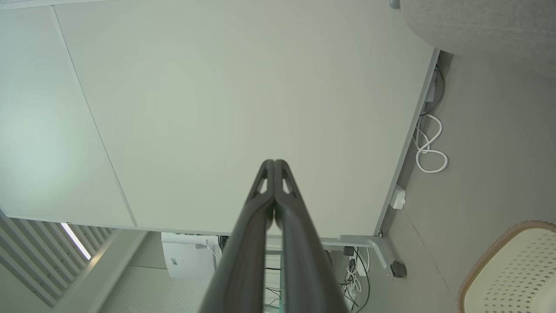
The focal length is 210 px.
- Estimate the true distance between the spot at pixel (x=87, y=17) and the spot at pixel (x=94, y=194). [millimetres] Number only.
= 730
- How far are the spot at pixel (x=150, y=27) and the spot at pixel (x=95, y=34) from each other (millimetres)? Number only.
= 178
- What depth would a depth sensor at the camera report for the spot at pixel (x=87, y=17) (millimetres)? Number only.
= 586
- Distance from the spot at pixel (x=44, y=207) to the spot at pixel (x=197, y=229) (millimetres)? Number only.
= 780
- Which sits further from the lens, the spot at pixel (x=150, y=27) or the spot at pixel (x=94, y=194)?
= spot at pixel (x=94, y=194)
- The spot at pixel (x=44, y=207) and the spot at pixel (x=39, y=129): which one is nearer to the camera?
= spot at pixel (x=39, y=129)
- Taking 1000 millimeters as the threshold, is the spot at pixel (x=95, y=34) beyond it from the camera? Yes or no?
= No.
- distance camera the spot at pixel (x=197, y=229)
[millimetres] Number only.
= 1032
